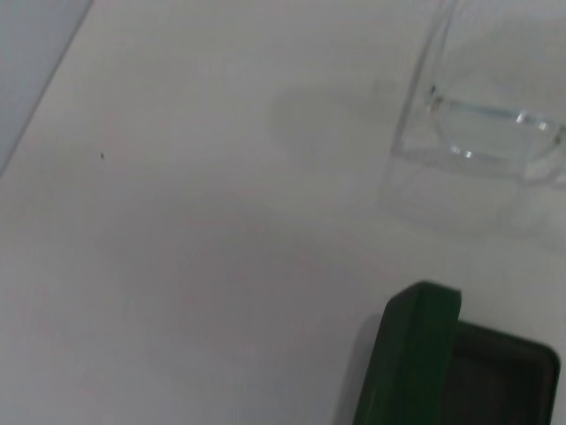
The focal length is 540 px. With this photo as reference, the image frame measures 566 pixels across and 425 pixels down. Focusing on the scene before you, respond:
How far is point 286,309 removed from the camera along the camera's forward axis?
295 millimetres

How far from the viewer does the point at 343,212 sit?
308 mm

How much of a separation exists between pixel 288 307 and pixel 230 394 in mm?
55

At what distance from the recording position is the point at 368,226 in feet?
0.989

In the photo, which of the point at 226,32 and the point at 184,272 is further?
the point at 226,32

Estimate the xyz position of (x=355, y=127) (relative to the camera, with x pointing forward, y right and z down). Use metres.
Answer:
(0.327, 0.047, -0.053)

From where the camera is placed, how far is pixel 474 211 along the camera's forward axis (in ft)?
0.954

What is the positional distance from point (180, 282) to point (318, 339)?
88 mm

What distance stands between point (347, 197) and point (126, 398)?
0.166 m

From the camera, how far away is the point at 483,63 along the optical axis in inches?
12.70

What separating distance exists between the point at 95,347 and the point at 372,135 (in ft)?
0.669

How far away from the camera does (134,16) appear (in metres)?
0.404

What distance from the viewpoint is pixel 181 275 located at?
317 mm

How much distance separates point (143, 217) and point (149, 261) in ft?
0.098

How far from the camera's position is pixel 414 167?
30.8 cm

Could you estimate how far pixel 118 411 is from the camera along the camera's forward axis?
0.296 m

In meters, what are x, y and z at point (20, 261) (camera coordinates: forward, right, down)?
(0.347, -0.163, 0.030)

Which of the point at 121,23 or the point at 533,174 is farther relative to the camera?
the point at 121,23

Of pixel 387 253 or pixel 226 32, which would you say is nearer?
pixel 387 253

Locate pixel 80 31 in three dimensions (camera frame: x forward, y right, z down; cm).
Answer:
(41.0, -14.8, -13.8)

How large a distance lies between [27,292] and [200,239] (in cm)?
11.4
